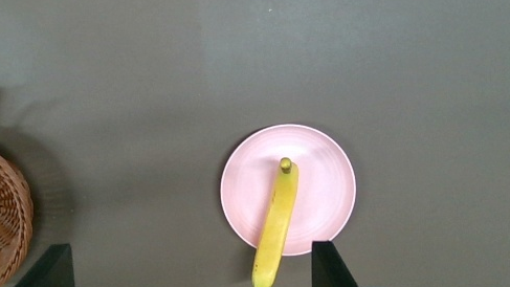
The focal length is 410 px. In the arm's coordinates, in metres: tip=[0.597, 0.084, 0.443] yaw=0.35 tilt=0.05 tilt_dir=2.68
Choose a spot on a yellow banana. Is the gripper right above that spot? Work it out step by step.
Yellow banana: at (275, 227)
Going straight down, the gripper lands at: (220, 118)
Error right in the picture: about 0.078 m
Error up in the picture: about -0.149 m
Picture right, in the arm's axes = (cos(yaw), sin(yaw)) = (cos(0.35), sin(0.35)) = (0.939, 0.343)
Picture up, in the arm's axes = (-sin(yaw), cos(yaw)) = (-0.343, 0.939)
Move = error right * picture right + error up * picture up = 0.078 * (0.939, 0.343) + (-0.149) * (-0.343, 0.939) = (0.124, -0.113) m
Goal = tip + move = (0.597, 0.084) + (0.124, -0.113) = (0.721, -0.029) m
Length of the move = sqrt(0.124^2 + (-0.113)^2) = 0.168 m
Lined up (within 0.02 m)? 0.168 >= 0.02, so no
